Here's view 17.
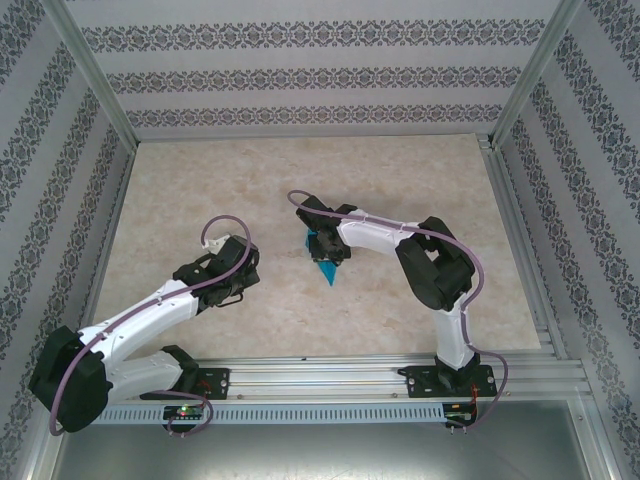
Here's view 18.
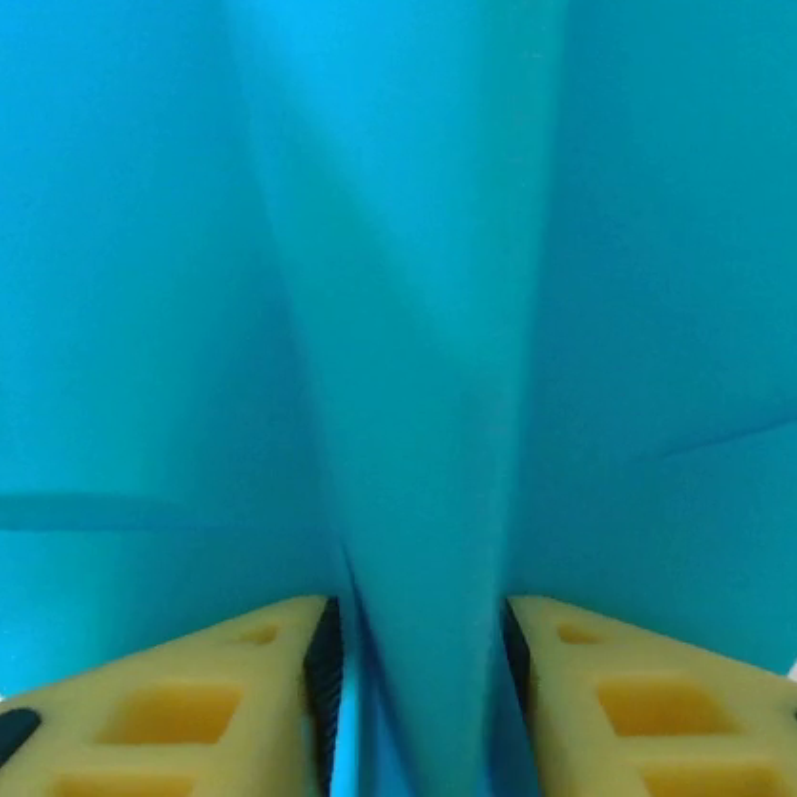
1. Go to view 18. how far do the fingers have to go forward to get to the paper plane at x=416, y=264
1.3 cm.
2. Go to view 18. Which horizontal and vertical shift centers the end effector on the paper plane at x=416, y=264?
Left by 0.1 cm and up by 4.3 cm.
